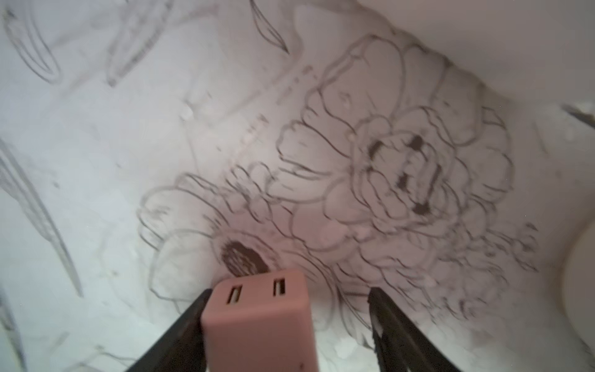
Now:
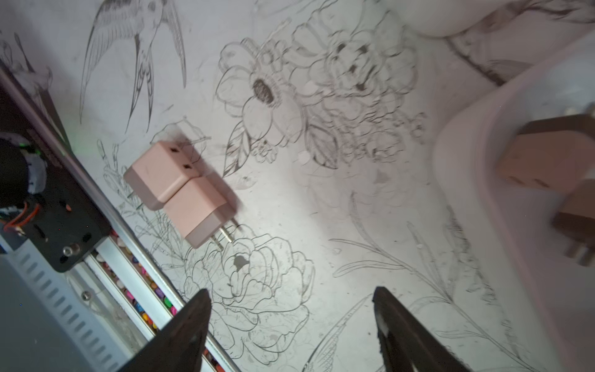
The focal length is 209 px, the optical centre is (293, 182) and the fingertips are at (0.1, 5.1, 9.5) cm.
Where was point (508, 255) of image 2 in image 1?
out of view
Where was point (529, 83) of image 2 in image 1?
out of view
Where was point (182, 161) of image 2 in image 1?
out of view
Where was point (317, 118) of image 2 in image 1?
[355, 280]
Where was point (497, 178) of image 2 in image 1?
out of view
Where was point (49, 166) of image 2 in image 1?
out of view
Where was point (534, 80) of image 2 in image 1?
out of view
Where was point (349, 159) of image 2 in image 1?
[423, 328]
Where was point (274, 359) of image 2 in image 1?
out of view
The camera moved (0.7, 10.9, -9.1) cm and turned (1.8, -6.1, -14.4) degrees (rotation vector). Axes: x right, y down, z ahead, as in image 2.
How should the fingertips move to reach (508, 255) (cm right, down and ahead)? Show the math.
In image 1: out of view, so can't triangulate
Depth by eye: about 12.4 cm
Right of the camera: about 12.8 cm
Down from the camera: about 4.1 cm
Offset = (right, down, depth) - fingertips = (12.8, 4.1, 12.4) - (0.1, 5.1, 9.5) = (12.7, -1.0, 2.9) cm
Between the fingers? no
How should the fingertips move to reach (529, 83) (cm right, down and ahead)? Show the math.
In image 1: out of view, so can't triangulate
Depth by eye: about 11.4 cm
Right of the camera: about 12.9 cm
Down from the camera: about -5.0 cm
Offset = (right, down, depth) - fingertips = (12.9, -5.0, 11.4) - (0.1, 5.1, 9.5) = (12.8, -10.1, 1.9) cm
Between the fingers? no
